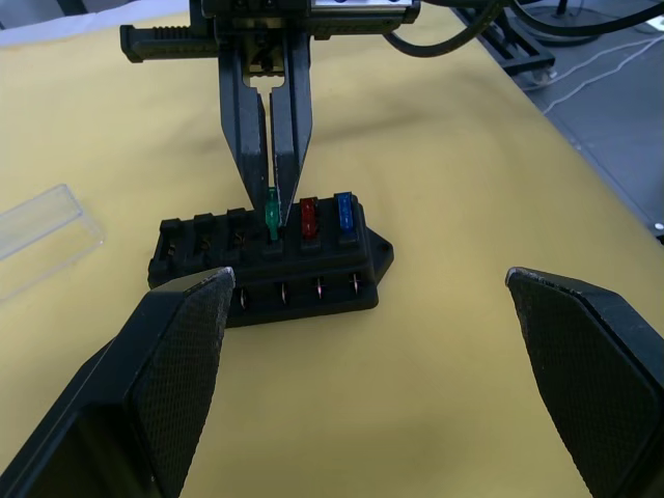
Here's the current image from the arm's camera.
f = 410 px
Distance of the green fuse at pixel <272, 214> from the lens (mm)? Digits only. 172
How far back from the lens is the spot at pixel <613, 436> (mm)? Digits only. 65
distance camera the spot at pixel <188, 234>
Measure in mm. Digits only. 184
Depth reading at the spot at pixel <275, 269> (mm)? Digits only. 165
